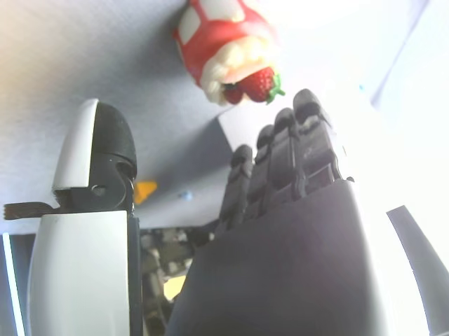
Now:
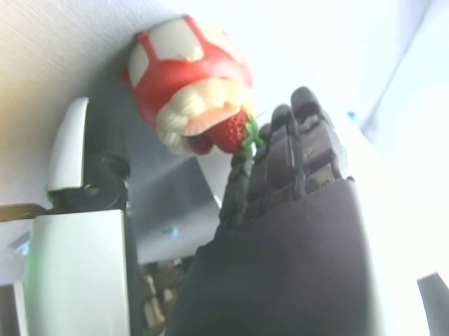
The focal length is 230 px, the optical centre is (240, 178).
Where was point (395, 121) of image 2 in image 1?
[401, 96]
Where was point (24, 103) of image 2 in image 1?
[94, 54]
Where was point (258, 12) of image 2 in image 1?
out of view
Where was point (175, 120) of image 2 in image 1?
[218, 69]
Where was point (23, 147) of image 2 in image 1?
[84, 94]
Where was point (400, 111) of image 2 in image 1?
[407, 86]
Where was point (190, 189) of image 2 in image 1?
[208, 152]
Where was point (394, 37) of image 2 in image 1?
[404, 13]
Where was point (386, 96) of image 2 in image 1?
[394, 72]
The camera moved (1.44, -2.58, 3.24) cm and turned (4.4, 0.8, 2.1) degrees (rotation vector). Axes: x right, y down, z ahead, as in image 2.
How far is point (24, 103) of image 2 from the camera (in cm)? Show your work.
Match in image 1: (94, 54)
Lens distortion: small
Corrected for the turn = (94, 54) rotated by (-4.4, -0.8, -2.1) degrees = (91, 80)
Shift in x = 91 - 24 = 67 px
Pixels from centre = 91 - 240 = -149 px
Depth = (focal length × move right - pixels from centre × move ahead) / shift = (230 × 1.44 - (-149) × 3.24) / 67 = (331.2 - (-482.76)) / 67 = 813.96 / 67 = 12.1 cm
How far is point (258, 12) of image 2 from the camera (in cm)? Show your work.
Match in image 1: out of view, so can't triangulate
Depth by eye ≈ 13.5 cm
